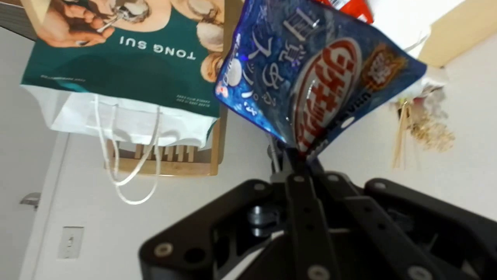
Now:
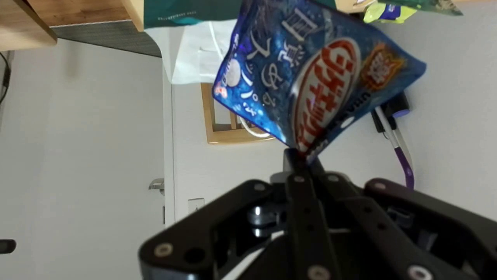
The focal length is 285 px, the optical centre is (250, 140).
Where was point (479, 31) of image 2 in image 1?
[356, 128]
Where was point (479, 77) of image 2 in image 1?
[351, 164]
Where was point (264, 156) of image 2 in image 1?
[163, 193]
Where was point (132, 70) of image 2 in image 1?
hidden
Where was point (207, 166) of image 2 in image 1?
[97, 193]
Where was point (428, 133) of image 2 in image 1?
hidden
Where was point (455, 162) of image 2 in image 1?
hidden
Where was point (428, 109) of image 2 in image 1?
hidden
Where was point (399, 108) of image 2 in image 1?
hidden
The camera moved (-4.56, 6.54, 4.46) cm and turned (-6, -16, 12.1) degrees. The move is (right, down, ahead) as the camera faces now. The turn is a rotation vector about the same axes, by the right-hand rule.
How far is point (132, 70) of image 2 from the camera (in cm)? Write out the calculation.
Match in image 1: hidden, so can't triangulate
Depth by eye ≈ 206.5 cm
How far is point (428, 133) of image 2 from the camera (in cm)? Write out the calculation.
Match in image 1: hidden, so can't triangulate
Depth by eye ≈ 109.6 cm
